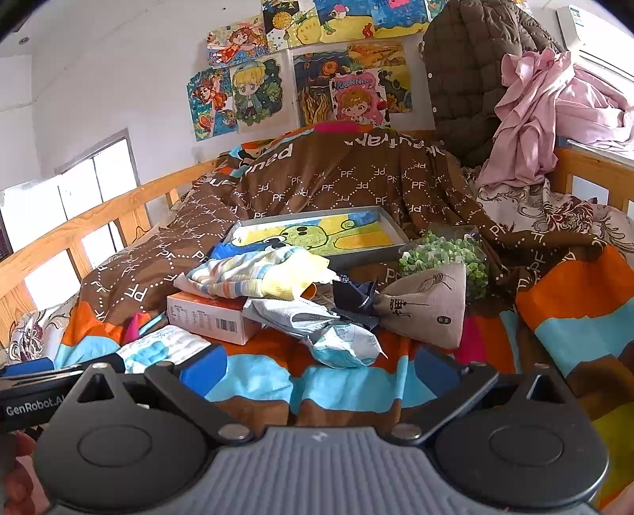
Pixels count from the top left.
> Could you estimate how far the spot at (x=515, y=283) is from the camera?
That's 12.5 inches.
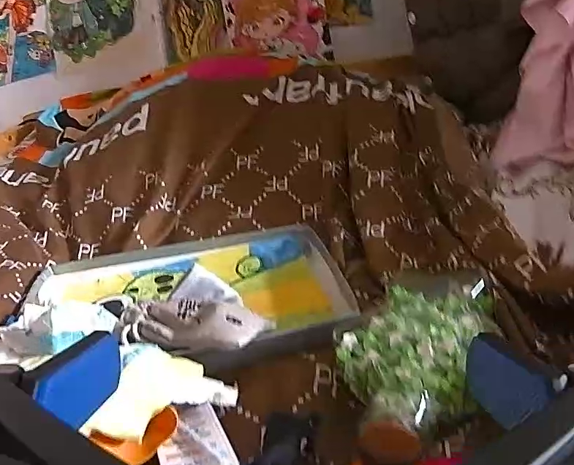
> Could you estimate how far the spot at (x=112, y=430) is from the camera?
That's 12.3 inches.
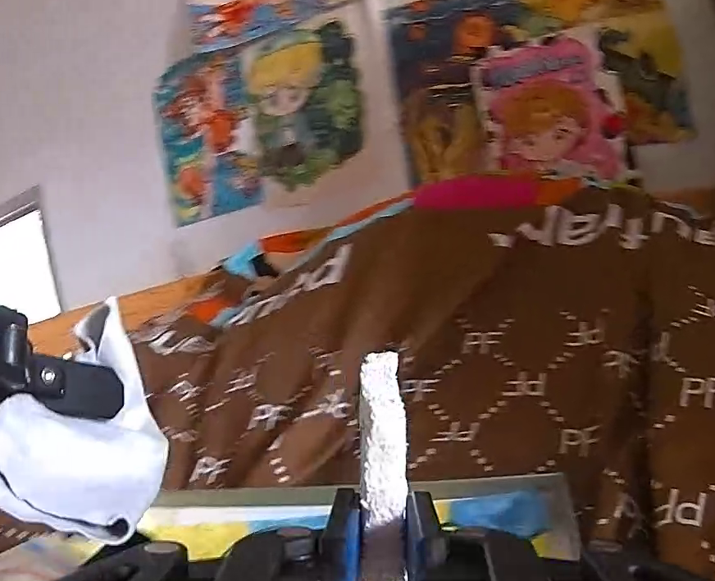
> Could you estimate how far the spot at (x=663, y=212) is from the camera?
That's 23.8 inches.
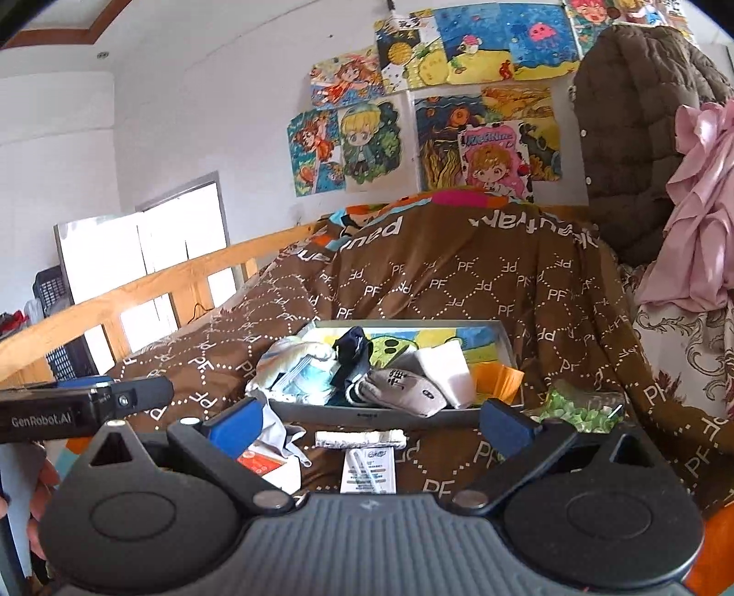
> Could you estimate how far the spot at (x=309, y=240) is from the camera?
That's 43.3 inches.
